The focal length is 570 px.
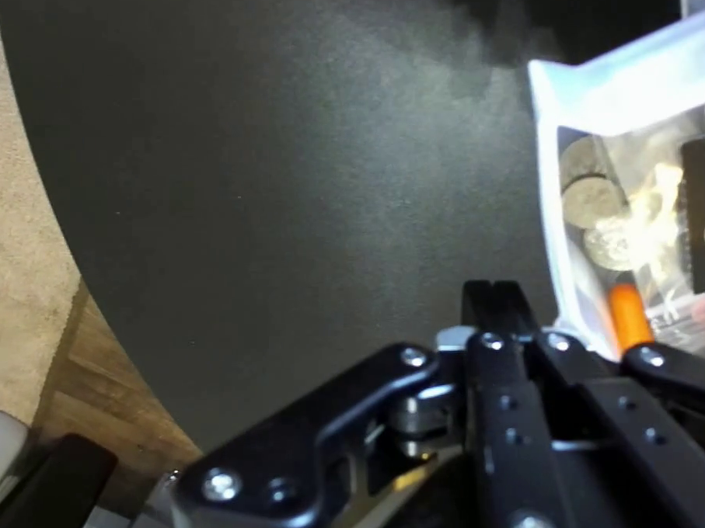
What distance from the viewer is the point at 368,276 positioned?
0.343 m

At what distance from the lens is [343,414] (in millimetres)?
102

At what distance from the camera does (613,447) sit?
0.089m

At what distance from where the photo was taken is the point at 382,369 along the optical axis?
115mm

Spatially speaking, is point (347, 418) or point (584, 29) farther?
point (584, 29)

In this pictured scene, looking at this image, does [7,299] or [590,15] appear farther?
[7,299]

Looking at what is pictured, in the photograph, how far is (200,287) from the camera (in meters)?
0.370

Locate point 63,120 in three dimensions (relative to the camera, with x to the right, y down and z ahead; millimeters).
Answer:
(-154, -77, 320)

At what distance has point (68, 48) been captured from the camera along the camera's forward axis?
29.8cm

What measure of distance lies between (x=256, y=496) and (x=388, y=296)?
10.51 inches

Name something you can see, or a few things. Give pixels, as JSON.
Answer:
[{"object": "drawer", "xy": [551, 222]}]

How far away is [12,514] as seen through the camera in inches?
66.39

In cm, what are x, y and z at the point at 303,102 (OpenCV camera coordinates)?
(-2.4, -8.2, 29.2)

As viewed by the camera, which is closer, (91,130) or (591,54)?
(591,54)

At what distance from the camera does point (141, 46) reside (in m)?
0.291

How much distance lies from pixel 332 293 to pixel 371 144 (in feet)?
0.333

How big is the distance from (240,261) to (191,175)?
0.194ft

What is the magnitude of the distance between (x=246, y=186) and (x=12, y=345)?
1712 millimetres
